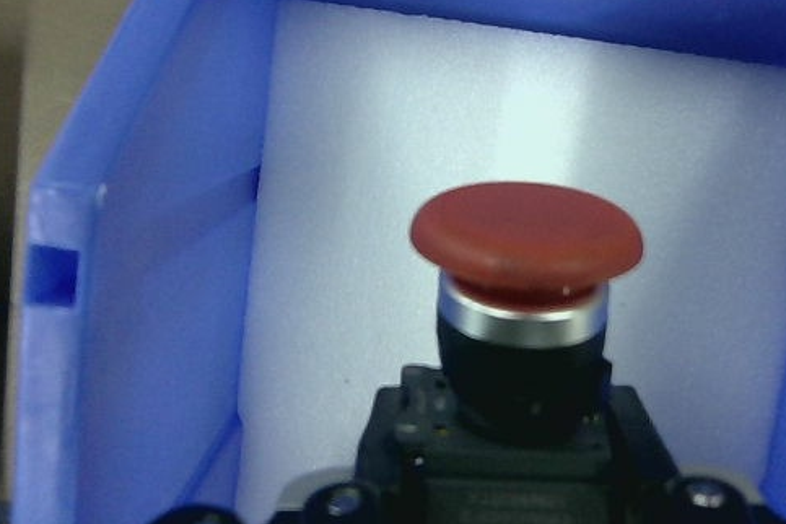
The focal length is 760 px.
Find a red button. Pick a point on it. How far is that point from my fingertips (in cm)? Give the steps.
Where the fingertips would meet: pixel (504, 432), depth ≈ 16.0 cm
Red button: pixel (523, 241), depth ≈ 13.2 cm
Ahead = object depth - fingertip depth = 13.2 - 16.0 = -2.8 cm
Right of the fingertips ≈ 0.1 cm
Down from the fingertips ≈ -4.3 cm
Distance = √(ahead² + right² + down²) = √((-2.8)² + 0.1² + (-4.3)²) = 5.1 cm
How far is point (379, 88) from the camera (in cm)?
23.5
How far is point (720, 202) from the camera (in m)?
0.239
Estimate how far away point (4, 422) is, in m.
0.280
